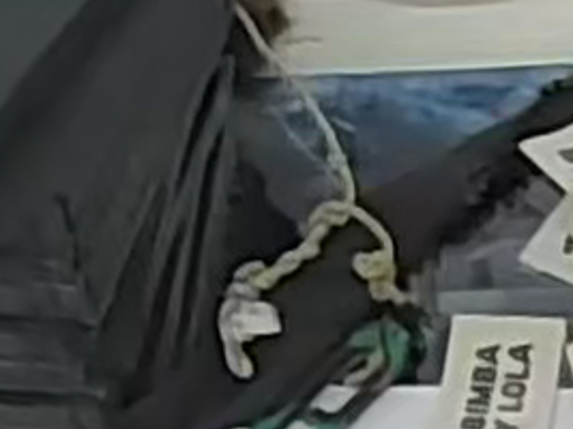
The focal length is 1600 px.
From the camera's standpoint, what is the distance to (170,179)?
48.5 centimetres

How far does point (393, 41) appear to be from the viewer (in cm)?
59.6

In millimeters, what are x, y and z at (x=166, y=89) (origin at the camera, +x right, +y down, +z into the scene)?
(-36, -38, 487)

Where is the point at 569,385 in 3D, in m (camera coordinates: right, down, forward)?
(0.083, 0.050, 0.462)

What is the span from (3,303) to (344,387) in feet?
0.336

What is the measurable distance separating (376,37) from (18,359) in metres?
0.220

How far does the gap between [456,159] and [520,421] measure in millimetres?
100

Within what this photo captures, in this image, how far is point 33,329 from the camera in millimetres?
432

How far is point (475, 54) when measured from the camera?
581 millimetres

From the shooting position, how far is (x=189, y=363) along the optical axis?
48.5 cm

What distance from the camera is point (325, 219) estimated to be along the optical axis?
1.681ft

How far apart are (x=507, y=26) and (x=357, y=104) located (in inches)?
3.06

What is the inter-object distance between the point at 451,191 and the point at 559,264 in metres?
0.042

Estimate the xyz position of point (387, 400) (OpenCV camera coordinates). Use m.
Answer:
(0.030, 0.054, 0.467)

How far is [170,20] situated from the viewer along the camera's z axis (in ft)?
1.598

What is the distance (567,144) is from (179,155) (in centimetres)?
12.8

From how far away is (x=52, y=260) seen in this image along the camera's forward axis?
1.375 ft

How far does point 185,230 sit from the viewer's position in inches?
19.56
